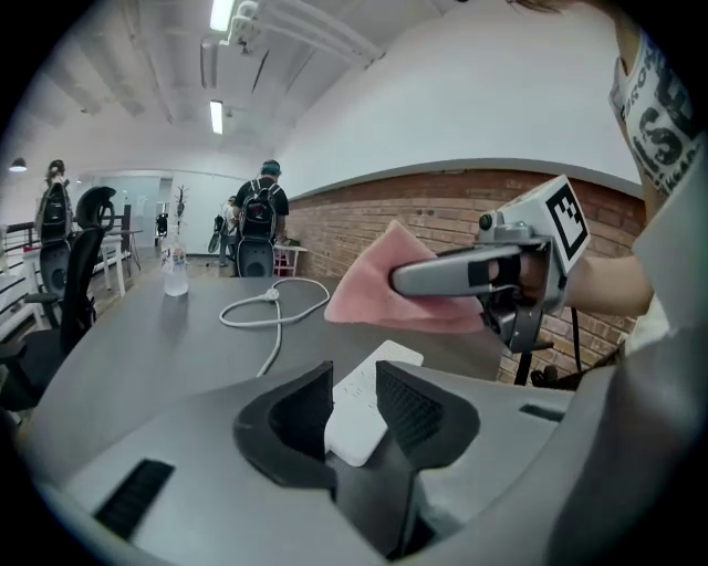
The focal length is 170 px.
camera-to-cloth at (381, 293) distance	14 cm
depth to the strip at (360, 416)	17 cm
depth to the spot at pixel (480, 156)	49 cm
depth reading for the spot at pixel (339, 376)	26 cm
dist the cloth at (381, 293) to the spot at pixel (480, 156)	80 cm
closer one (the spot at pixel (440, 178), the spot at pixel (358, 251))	The spot at pixel (440, 178)
